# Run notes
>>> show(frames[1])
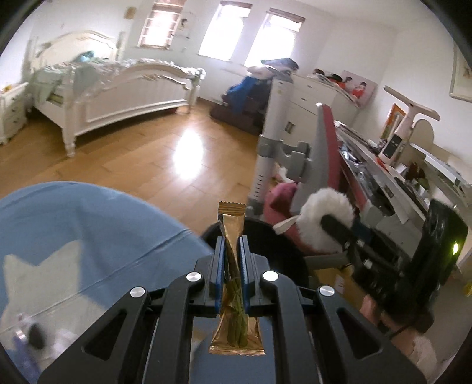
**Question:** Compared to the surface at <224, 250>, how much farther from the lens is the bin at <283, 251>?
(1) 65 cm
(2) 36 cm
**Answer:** 2

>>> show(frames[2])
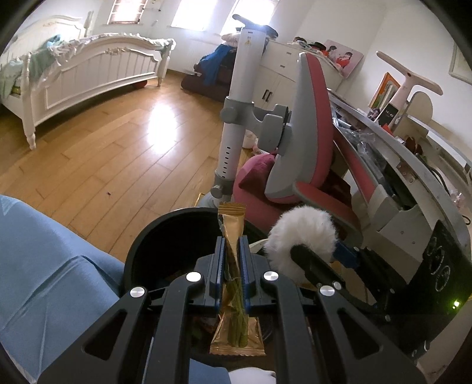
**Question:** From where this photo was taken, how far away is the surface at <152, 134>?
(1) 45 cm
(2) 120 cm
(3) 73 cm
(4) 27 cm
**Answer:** 2

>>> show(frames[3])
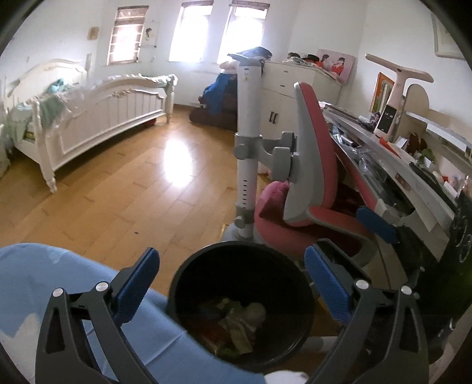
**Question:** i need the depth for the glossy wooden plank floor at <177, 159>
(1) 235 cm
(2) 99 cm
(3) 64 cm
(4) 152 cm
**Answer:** 4

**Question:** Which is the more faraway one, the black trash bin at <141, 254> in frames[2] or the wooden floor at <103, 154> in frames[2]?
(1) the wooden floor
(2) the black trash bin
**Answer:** 1

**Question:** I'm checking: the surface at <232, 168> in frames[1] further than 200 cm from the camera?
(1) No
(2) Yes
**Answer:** 1

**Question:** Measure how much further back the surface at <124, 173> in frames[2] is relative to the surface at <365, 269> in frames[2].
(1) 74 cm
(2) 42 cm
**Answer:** 1

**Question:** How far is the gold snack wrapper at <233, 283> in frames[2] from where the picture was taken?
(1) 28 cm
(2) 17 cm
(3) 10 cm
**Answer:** 3

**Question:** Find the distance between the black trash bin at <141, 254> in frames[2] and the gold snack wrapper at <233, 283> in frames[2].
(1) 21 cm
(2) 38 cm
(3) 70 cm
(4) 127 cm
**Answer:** 1

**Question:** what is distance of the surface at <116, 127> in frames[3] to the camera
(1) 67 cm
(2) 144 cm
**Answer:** 2

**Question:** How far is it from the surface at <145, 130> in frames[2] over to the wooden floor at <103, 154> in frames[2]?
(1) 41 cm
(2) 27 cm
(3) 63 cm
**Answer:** 1

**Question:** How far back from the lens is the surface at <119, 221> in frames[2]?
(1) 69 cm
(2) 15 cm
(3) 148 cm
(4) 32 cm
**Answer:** 1

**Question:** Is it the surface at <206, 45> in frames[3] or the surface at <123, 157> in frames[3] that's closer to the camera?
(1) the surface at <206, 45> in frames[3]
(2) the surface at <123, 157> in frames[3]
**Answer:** 2

